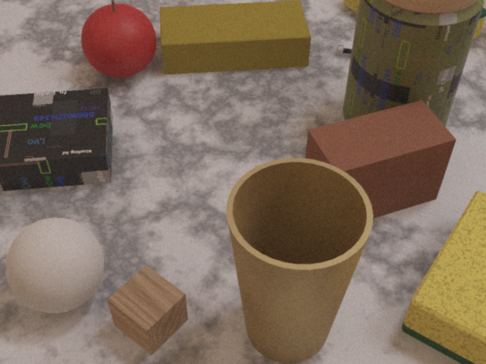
> How far does the block at (148, 309) lie from the point of view of this shot?
a) 3.7 centimetres b) 8.0 centimetres c) 17.4 centimetres d) 37.6 centimetres
d) 37.6 centimetres
> What's the additional depth of the box at (234, 37) compared with the surface at (247, 322)?
a) 3.0 centimetres b) 17.4 centimetres c) 5.4 centimetres d) 9.7 centimetres
b) 17.4 centimetres
> Where along the depth axis is the cup at (295, 231), counting from the camera?
a) 142.1 centimetres b) 37.8 centimetres c) 73.3 centimetres
b) 37.8 centimetres
> Identify the one closer to the camera: the surface at (473, 202) or the surface at (274, 166).
a) the surface at (274, 166) b) the surface at (473, 202)
a) the surface at (274, 166)
> Work out which of the surface at (99, 180) and the surface at (64, 325) is closer to the camera.
a) the surface at (64, 325) b) the surface at (99, 180)
a) the surface at (64, 325)
> I need to know which is nearer the camera, the surface at (284, 234) or the surface at (301, 68).
a) the surface at (284, 234) b) the surface at (301, 68)
a) the surface at (284, 234)
> Measure the block at (148, 309) to the cup at (295, 231), straight line.
a) 2.6 centimetres b) 9.5 centimetres c) 4.0 centimetres d) 6.1 centimetres
b) 9.5 centimetres
> How far apart are the box at (234, 37) and the surface at (274, 166) in real space, point to point?
a) 91.0 centimetres b) 23.7 centimetres c) 12.1 centimetres d) 46.5 centimetres
b) 23.7 centimetres
